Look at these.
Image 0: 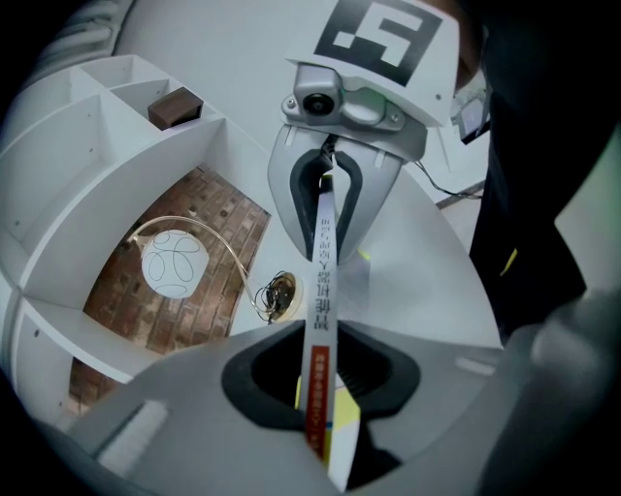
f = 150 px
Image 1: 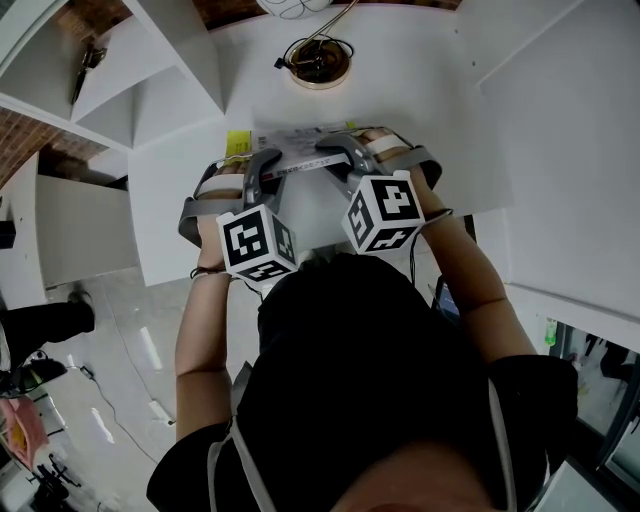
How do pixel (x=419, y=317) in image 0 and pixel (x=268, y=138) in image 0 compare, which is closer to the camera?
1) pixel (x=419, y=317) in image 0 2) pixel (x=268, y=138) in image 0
1) pixel (x=419, y=317) in image 0
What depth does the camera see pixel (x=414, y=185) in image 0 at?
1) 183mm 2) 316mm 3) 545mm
2) 316mm
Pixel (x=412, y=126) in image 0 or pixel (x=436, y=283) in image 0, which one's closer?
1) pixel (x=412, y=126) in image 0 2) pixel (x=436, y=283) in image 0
1) pixel (x=412, y=126) in image 0
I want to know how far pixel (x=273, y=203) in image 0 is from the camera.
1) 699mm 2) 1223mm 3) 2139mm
1) 699mm
